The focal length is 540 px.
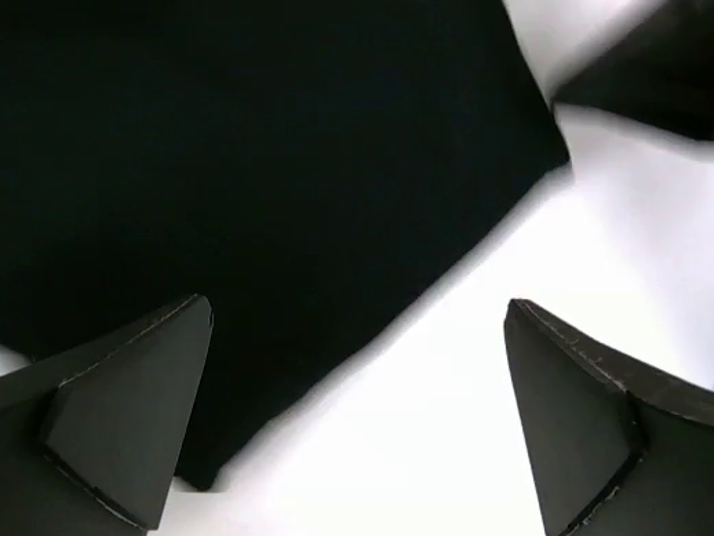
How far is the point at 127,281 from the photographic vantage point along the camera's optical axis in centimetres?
23.6

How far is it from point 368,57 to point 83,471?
22.5 cm

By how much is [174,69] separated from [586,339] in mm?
196

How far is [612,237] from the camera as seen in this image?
0.368 metres

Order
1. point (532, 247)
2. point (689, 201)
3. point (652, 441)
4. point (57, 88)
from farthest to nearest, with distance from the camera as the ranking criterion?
point (689, 201)
point (532, 247)
point (57, 88)
point (652, 441)

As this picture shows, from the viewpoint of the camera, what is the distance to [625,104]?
0.253m

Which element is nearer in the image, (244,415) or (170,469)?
(170,469)

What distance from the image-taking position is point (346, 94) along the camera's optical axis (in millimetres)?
261

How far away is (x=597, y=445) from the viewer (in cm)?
8.7

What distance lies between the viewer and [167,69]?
224 mm

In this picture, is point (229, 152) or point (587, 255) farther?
point (587, 255)

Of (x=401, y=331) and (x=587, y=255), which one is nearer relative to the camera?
(x=401, y=331)

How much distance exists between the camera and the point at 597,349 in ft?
0.336

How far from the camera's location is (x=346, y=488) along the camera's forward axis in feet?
1.028

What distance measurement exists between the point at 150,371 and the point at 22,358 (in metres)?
0.145

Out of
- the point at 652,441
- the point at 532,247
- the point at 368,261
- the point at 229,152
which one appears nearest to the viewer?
the point at 652,441

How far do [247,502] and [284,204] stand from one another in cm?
15.7

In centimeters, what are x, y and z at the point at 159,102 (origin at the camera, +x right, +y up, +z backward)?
(-8.3, 6.9, -22.6)

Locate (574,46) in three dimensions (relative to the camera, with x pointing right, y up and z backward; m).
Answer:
(0.132, 0.135, -0.319)

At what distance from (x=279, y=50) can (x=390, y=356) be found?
17.0 centimetres

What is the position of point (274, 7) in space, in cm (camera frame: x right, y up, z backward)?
(-3.7, 11.6, -23.7)

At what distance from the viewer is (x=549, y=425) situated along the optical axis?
0.364ft

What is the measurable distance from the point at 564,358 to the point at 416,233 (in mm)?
198
